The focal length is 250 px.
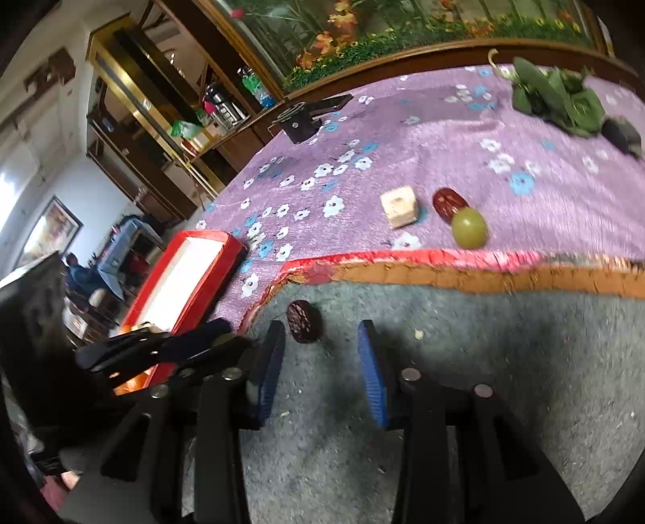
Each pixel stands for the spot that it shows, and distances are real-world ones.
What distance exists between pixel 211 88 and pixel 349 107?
5.022 ft

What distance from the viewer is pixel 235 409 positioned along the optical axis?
0.206 ft

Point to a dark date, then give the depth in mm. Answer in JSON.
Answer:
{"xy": [303, 321], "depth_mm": 145}

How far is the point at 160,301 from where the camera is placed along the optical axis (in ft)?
1.063

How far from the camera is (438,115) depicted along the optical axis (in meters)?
0.245

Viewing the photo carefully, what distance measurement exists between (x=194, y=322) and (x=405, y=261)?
198 mm

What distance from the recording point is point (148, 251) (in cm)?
316.1

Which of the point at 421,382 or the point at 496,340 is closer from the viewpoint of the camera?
the point at 421,382

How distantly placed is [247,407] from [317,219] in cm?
18.9

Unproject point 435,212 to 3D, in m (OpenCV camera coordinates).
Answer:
(0.085, -0.039, 0.164)

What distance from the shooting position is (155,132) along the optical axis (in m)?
1.618

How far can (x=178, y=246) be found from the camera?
37.1 cm

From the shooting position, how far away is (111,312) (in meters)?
2.682

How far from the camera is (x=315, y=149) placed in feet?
1.147

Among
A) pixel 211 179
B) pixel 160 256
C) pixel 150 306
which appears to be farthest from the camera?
pixel 160 256

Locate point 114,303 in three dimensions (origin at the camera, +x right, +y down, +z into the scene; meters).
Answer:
(-3.045, 0.549, 2.714)

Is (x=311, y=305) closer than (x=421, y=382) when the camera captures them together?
No

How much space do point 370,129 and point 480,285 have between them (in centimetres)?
27.6
